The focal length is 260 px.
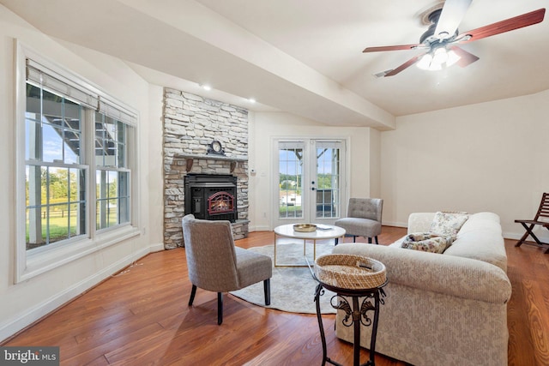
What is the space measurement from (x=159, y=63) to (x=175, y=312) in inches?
95.6

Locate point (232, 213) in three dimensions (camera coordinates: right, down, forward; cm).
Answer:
(-81, 57, 492)

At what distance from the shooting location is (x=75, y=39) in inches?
89.0

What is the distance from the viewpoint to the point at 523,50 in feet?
9.84

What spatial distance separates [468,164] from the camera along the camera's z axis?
5164 millimetres

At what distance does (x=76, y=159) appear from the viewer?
2.74 metres

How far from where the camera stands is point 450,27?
2061 millimetres

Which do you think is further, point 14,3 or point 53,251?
point 53,251

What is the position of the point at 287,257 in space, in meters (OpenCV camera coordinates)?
(0.19, 1.08, 3.74)

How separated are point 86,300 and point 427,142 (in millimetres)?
6376

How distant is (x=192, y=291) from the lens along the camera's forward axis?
238cm

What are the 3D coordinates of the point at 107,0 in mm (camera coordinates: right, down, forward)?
(-1144, -1253, 1770)

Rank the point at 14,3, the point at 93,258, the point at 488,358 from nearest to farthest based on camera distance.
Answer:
the point at 488,358 → the point at 14,3 → the point at 93,258

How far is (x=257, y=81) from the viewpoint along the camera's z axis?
10.5 ft

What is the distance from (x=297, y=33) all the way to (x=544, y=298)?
352cm

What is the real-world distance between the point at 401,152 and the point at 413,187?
33.6 inches

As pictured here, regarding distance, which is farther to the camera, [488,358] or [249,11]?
[249,11]

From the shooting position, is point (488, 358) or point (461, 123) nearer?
point (488, 358)

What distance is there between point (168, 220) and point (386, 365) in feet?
11.9

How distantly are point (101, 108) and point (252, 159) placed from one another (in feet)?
10.0

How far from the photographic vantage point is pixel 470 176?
5.15 m

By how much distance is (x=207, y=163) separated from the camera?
4672 millimetres

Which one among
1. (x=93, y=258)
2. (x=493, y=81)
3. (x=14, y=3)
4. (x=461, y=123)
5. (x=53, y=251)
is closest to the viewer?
(x=14, y=3)
